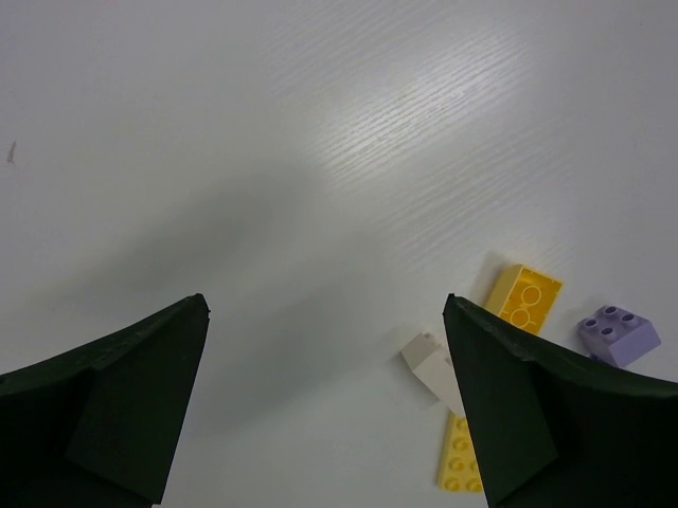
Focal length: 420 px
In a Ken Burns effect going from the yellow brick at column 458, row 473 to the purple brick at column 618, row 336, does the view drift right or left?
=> right
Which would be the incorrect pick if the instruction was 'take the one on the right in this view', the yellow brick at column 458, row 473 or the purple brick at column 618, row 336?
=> the yellow brick
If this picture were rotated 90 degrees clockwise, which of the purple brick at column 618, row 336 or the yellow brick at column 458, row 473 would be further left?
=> the yellow brick
